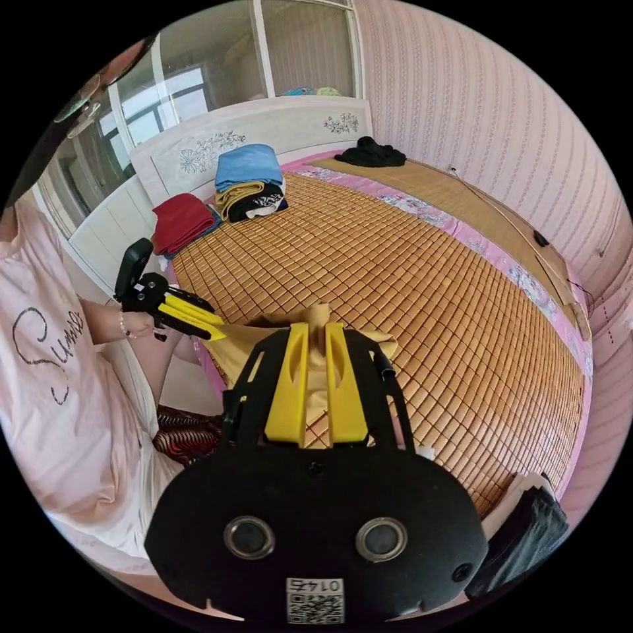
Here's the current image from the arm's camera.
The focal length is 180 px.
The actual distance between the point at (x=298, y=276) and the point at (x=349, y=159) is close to one hundred twenty-one centimetres.
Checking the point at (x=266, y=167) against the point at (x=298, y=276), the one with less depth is the point at (x=298, y=276).
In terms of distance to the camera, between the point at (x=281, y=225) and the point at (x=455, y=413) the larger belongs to the point at (x=281, y=225).
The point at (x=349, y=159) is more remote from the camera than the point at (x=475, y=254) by fifty centimetres.
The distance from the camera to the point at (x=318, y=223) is sixty-two centimetres.
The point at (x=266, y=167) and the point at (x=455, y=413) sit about one hundred two centimetres from each other.
